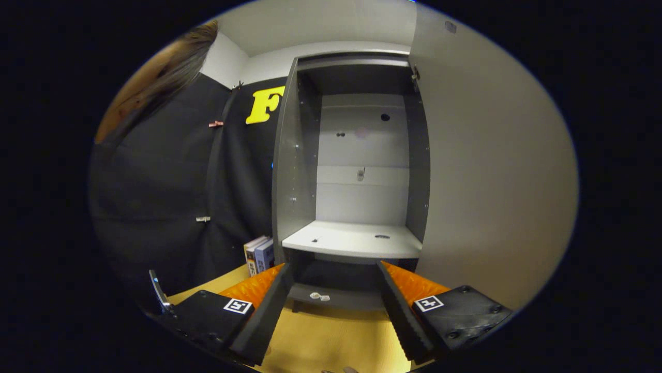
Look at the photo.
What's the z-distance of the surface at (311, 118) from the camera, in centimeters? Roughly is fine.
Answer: Seen from the camera, the surface at (311, 118) lies at a depth of 52 cm.
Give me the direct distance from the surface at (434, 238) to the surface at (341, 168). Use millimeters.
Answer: The segment joining the surface at (434, 238) and the surface at (341, 168) has a length of 414 mm.
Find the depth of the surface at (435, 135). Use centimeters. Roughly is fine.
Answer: The surface at (435, 135) sits 27 cm from the camera.
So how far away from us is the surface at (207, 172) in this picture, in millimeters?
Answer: The surface at (207, 172) has a depth from the camera of 869 mm.
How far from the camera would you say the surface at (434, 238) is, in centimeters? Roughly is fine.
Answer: Seen from the camera, the surface at (434, 238) lies at a depth of 27 cm.
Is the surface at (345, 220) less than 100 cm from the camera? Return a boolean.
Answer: True
